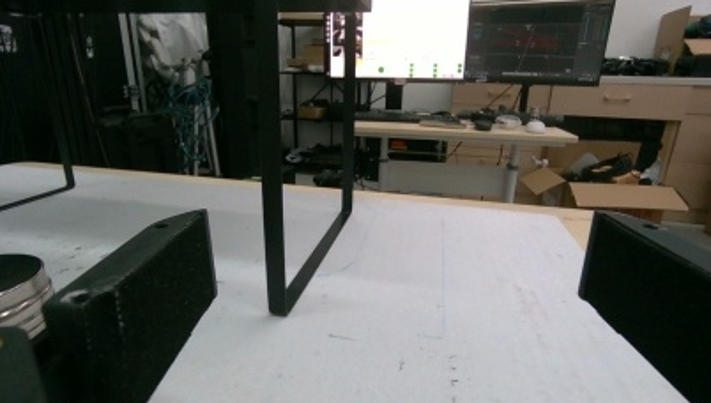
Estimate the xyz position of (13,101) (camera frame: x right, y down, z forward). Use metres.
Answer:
(-1.493, -0.436, 1.685)

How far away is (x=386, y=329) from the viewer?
233 millimetres

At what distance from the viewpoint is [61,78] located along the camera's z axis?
3.998ft

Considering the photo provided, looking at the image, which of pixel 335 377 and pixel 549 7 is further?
pixel 549 7

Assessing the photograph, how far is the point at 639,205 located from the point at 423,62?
126.3 cm

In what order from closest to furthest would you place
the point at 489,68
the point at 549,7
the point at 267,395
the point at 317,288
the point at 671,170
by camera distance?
the point at 267,395
the point at 317,288
the point at 549,7
the point at 489,68
the point at 671,170

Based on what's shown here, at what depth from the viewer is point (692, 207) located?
221.9 cm

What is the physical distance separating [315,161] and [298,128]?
46.3 cm

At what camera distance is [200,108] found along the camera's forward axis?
2.28 meters

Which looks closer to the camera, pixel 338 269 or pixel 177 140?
pixel 338 269

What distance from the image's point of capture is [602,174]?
201.8 cm

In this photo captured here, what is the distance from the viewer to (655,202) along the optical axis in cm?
184.9

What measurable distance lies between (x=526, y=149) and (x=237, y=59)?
5.920ft

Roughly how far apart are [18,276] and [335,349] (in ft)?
0.47

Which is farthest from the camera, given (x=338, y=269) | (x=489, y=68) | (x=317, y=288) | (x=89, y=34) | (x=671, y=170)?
(x=671, y=170)

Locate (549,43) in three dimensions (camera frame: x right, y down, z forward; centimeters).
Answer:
(74.9, -61.3, 146.4)

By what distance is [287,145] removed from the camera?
350.3 centimetres

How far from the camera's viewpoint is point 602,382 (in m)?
0.20

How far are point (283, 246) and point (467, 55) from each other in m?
1.60

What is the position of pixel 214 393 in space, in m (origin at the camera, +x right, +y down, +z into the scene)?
(-0.067, 0.092, 0.185)

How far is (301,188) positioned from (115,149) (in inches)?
66.17

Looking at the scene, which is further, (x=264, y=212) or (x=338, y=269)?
(x=338, y=269)

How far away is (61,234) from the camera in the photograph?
35.5 cm
